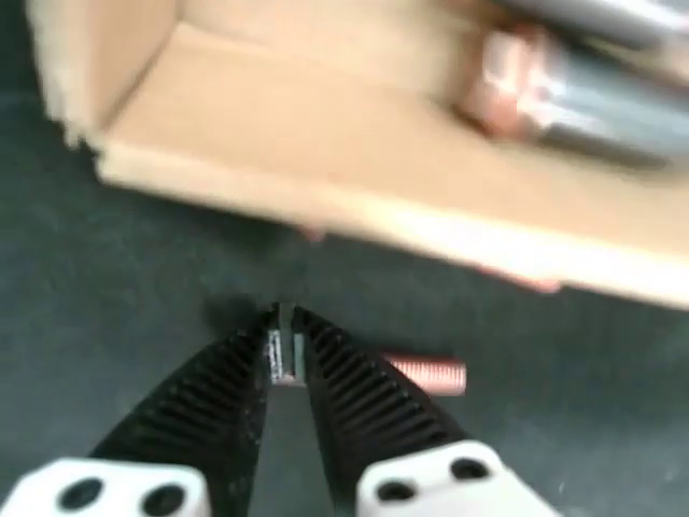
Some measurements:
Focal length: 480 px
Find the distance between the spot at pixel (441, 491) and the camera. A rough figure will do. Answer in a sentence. Seen from the camera, the spot at pixel (441, 491) lies at a depth of 0.07m.
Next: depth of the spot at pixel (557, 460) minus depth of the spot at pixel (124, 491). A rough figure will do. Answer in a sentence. Along the optical axis, the spot at pixel (557, 460) is offset behind the spot at pixel (124, 491) by 0.12m.
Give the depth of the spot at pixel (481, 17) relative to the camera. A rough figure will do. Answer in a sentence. From the viewpoint of this photo, the spot at pixel (481, 17) is 0.10m away.
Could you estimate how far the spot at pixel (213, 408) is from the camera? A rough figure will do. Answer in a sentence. Looking through the camera, the spot at pixel (213, 408) is about 0.09m away.
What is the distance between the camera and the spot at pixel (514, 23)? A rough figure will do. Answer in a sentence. The z-distance from the camera to the spot at pixel (514, 23) is 0.09m.
